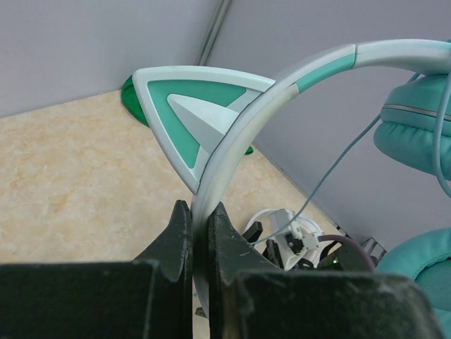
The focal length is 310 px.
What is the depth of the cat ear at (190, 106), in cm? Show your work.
Real size ≈ 3.9 cm
Edges: (139, 69), (226, 131)
Size in the image = √((226 − 139)² + (131 − 69)²) = 107 px
Distance from the camera = focal length × real size / size in the image = 310 × 3.9 / 107 = 11.3 cm
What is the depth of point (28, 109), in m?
0.697
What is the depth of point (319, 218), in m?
0.805
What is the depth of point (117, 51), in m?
0.746
